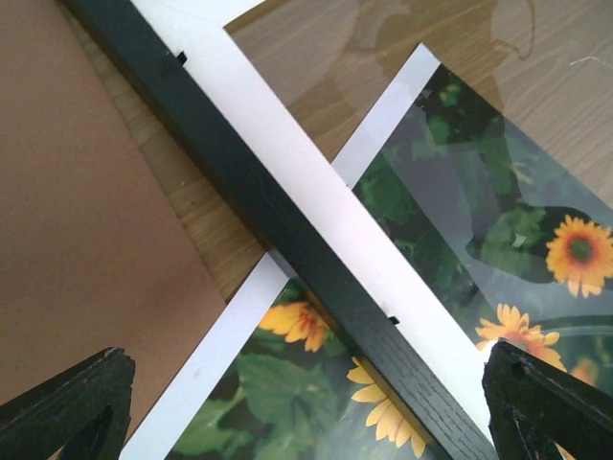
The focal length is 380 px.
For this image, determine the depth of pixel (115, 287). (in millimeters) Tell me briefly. Looking through the camera, pixel (115, 287) is about 158 millimeters away.
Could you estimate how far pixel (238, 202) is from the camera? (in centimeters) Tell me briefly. Pixel (238, 202) sits 15.4 centimeters from the camera.
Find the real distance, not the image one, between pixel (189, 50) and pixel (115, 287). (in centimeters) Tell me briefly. Pixel (189, 50) and pixel (115, 287) are 10.4 centimeters apart.
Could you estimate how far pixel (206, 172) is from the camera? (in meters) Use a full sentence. Relative to the camera, pixel (206, 172) sits at a depth of 0.164 meters.
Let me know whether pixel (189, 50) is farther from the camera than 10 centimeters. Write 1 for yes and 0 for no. 1
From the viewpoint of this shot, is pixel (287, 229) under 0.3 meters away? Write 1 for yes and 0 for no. 1
